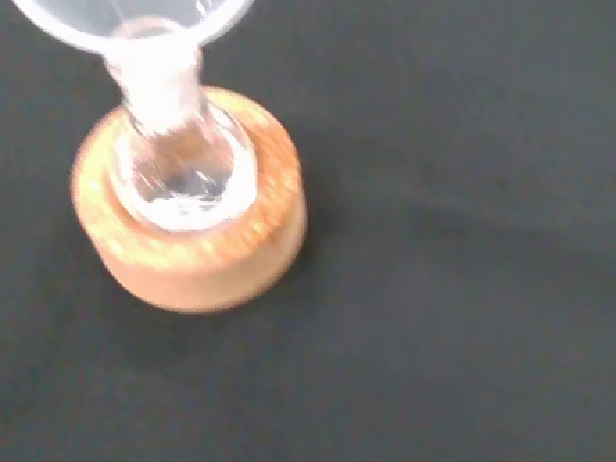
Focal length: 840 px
By how much does the camera's distance to the spot at pixel (x=436, y=9) exceed its distance to the spot at pixel (x=208, y=271), in metres? around 0.086 metres
How far is the spot at pixel (x=547, y=122) from where the picture was taken, in metres? around 0.354 metres
How far apart are the spot at pixel (x=436, y=9) and the spot at pixel (x=124, y=396) in real space, point to point, in metres? around 0.220 metres
From this vantage point, how far off is the spot at pixel (x=443, y=133), in metres? around 0.354 metres
